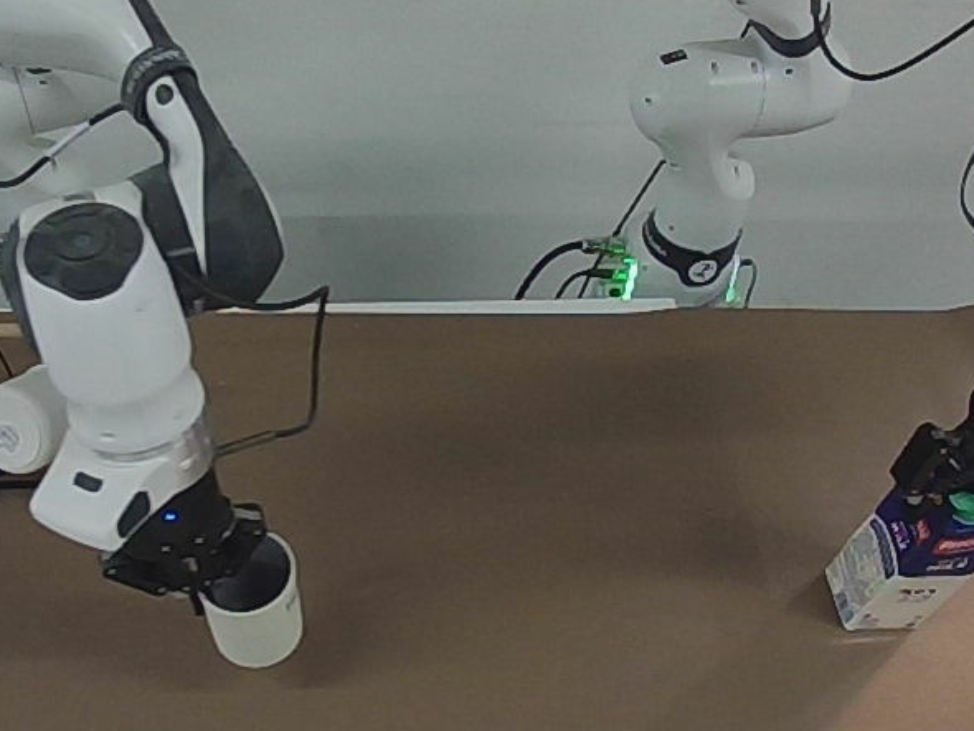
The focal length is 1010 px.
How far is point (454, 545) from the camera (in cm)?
105.0
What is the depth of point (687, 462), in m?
1.12
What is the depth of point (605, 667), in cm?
97.0
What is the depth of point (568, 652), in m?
0.98
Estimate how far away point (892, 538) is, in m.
0.93
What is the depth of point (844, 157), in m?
1.84
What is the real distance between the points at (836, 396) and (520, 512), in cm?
41.2
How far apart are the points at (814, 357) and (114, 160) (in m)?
1.21
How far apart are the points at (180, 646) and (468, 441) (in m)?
0.39
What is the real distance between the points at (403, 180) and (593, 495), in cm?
96.6
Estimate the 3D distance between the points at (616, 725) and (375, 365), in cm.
50.7
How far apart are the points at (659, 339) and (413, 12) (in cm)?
73.0
